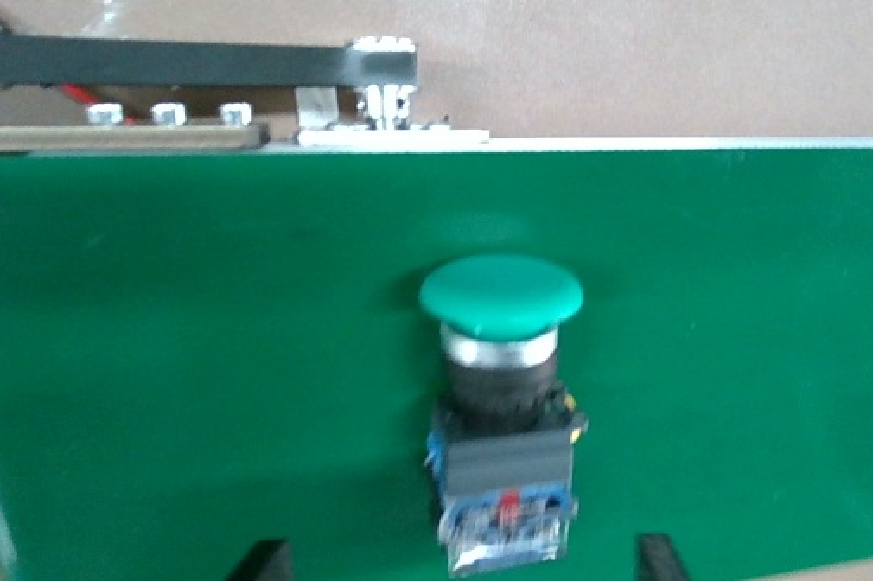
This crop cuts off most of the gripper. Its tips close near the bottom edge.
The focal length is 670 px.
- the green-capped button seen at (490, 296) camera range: 16.5 cm
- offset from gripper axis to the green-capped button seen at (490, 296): right 0.6 cm, up 6.4 cm
